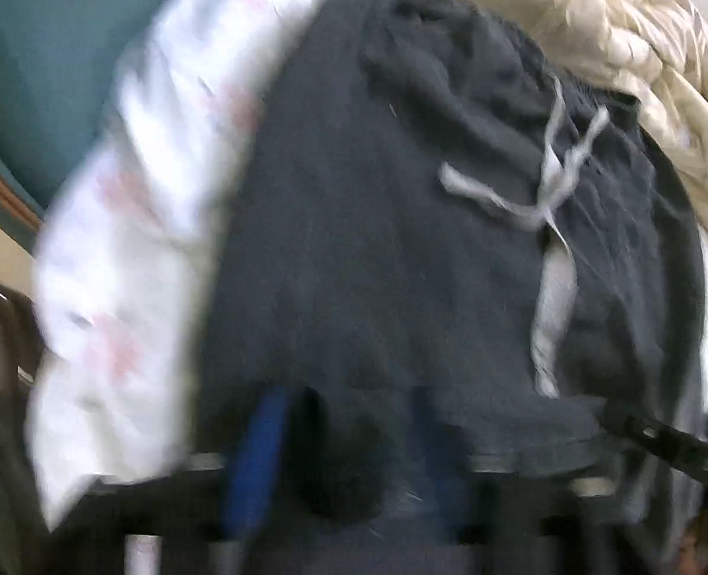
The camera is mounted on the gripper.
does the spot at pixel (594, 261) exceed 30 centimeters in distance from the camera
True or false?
False.
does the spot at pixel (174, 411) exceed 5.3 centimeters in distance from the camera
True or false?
True.
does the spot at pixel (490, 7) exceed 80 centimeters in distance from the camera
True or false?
False.
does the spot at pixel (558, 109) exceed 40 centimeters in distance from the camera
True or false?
False.
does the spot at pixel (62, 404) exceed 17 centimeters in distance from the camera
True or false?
False.
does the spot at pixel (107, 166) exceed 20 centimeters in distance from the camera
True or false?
False.
